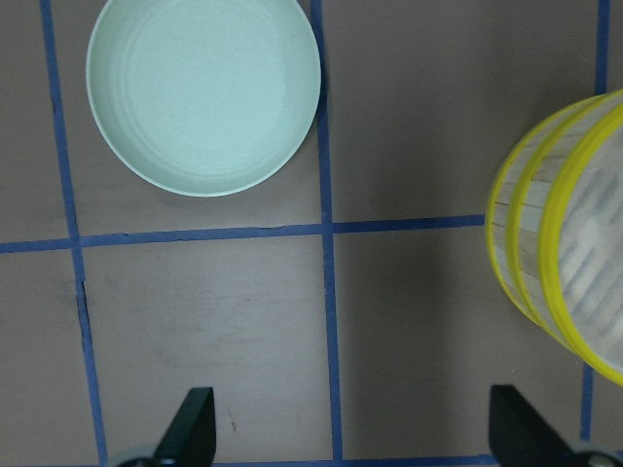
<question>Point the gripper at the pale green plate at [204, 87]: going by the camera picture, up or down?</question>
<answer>up</answer>
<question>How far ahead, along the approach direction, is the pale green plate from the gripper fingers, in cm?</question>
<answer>26.1</answer>
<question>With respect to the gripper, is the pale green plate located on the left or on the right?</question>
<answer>left</answer>
